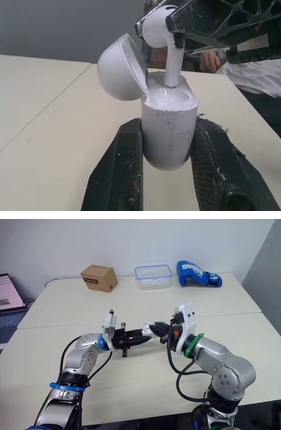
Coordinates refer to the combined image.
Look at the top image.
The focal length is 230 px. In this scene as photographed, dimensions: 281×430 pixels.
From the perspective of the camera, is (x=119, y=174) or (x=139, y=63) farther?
(x=139, y=63)

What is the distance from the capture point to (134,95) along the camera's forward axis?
0.082 metres

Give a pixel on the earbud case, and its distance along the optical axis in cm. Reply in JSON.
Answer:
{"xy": [166, 123], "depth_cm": 7.5}

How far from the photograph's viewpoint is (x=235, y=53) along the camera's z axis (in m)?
0.135

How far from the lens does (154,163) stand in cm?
8.5

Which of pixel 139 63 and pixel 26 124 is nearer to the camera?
pixel 139 63

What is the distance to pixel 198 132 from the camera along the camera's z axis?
0.261ft

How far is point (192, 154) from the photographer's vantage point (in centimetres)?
8.4

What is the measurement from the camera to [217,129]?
0.078 metres

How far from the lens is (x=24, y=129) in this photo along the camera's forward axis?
1.000ft

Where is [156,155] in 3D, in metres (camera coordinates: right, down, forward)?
(0.006, 0.018, 0.082)

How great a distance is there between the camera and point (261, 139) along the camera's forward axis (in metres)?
0.332

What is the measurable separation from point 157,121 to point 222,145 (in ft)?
0.071

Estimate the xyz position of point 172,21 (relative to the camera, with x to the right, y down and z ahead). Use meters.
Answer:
(0.010, -0.026, 0.071)

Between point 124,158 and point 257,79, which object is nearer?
point 124,158

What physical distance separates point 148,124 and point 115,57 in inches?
0.99

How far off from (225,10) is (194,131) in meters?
0.043
